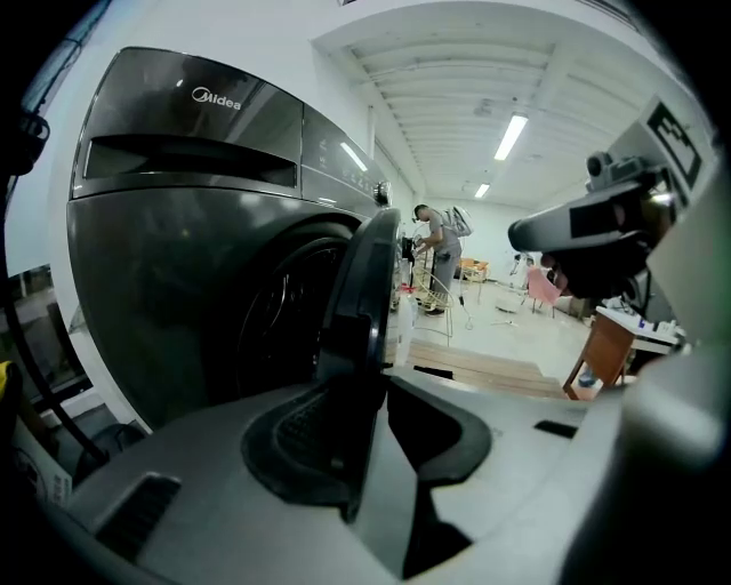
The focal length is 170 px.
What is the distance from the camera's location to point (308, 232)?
0.654 feet

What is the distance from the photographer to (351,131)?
4.573 feet

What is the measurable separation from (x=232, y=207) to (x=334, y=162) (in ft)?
0.524

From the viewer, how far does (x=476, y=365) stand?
1.202 metres

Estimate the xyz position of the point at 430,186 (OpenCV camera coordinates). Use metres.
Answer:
(2.194, -3.499, 5.076)

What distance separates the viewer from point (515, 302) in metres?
2.613

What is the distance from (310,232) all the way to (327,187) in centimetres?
6.8

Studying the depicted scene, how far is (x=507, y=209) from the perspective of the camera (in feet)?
14.327

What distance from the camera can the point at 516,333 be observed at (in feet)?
6.146

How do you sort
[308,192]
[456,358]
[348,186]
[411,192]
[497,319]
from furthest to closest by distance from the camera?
[411,192], [497,319], [456,358], [348,186], [308,192]

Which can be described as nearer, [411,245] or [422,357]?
[422,357]

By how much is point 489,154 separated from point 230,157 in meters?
4.325

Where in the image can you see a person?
(441, 246)

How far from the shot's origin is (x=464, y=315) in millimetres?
2406

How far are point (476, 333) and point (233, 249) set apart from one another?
239.3 centimetres

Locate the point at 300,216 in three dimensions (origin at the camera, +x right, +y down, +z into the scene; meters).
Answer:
(-0.073, -0.086, 0.183)

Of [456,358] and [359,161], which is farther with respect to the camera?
[456,358]

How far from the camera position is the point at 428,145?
266.9cm
